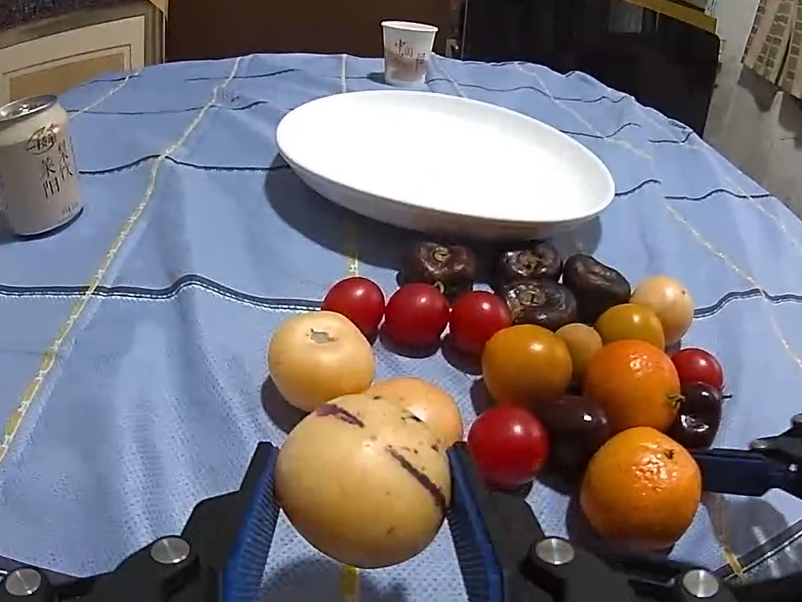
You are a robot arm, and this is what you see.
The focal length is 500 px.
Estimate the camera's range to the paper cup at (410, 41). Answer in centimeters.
It's 55.4cm away.
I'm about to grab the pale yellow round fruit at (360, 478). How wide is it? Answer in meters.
Approximately 0.039m.
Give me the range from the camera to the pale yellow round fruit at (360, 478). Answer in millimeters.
99mm or so.
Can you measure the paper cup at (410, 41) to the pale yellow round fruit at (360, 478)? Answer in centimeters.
About 60.8cm.
